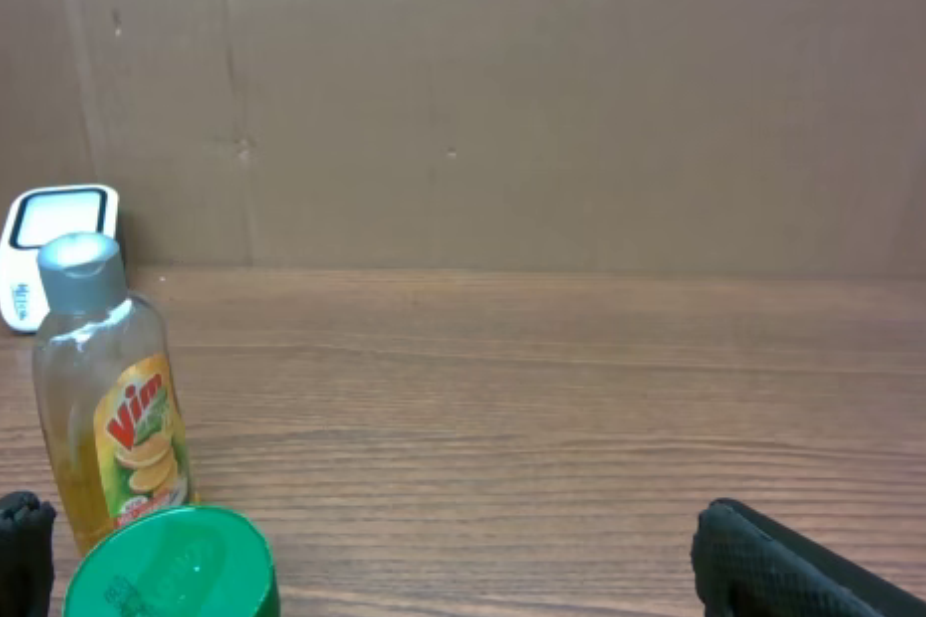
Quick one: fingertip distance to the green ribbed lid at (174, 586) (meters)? It's 0.144 m.
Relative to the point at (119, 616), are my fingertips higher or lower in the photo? The fingertips are higher in the photo.
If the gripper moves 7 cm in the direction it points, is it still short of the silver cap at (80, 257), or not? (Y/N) Y.
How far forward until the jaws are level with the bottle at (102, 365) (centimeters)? The bottle at (102, 365): 15.3 cm.
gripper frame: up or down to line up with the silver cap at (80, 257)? Shift down.
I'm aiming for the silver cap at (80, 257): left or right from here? Should be left.
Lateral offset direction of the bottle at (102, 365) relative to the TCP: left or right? I'm going with left.
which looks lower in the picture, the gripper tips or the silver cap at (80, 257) The gripper tips are lower in the picture.
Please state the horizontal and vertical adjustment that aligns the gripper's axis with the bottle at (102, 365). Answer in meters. Shift 0.116 m to the left and 0.065 m down.
